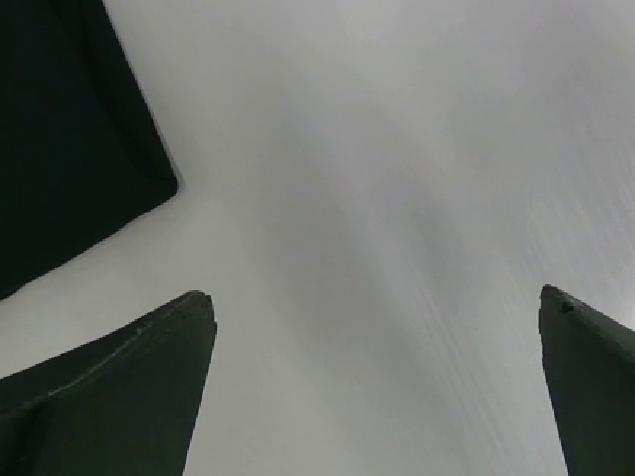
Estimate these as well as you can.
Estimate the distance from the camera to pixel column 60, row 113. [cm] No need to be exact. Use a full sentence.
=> Pixel column 60, row 113 appears at a camera distance of 27 centimetres.
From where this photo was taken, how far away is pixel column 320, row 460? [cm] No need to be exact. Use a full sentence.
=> The image puts pixel column 320, row 460 at a depth of 26 centimetres.
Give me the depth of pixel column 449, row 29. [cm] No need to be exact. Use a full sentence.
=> The camera sees pixel column 449, row 29 at a depth of 21 centimetres.
